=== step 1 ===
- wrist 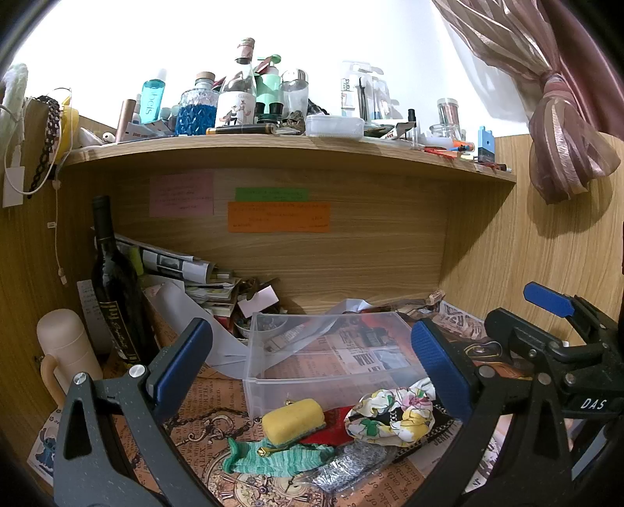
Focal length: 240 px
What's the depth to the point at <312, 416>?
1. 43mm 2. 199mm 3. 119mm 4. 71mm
2
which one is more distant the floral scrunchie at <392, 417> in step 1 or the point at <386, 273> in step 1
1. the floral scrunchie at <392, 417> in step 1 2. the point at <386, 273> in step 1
2
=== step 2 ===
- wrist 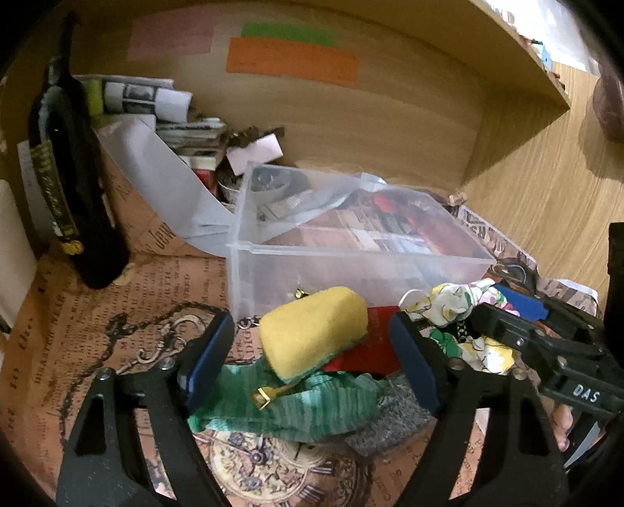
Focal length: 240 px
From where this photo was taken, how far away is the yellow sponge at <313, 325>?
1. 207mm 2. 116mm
2
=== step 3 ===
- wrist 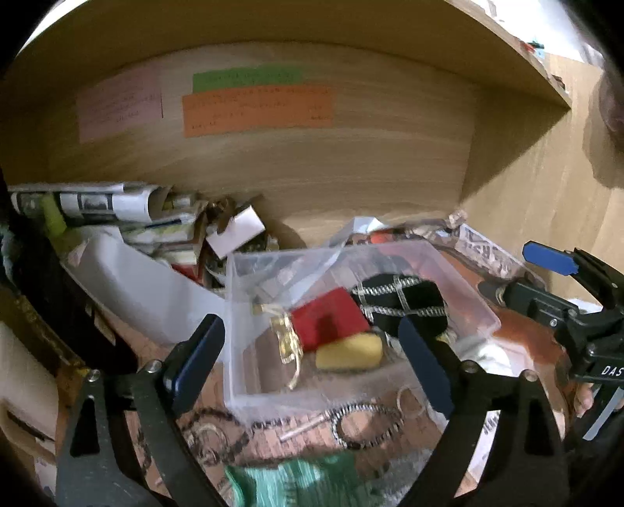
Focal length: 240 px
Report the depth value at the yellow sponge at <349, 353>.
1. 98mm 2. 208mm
2
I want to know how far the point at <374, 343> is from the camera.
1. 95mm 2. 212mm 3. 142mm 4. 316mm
2
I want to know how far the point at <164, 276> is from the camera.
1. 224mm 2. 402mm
1
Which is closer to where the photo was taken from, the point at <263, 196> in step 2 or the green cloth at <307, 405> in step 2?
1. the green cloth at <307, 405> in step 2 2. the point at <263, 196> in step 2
1
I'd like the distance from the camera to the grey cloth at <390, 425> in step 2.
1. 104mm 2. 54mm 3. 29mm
1
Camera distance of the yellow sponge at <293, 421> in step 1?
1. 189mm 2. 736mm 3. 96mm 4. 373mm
1
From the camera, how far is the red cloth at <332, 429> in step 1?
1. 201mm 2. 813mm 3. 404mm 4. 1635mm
1
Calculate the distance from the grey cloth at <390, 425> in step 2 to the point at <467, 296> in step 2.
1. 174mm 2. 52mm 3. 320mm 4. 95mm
4
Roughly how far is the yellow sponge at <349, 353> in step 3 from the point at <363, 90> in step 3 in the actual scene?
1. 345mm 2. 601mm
1
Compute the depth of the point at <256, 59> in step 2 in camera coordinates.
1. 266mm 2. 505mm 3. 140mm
1
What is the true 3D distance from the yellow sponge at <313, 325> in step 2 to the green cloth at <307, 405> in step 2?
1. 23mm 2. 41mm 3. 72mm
2
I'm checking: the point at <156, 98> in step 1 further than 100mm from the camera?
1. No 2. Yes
2
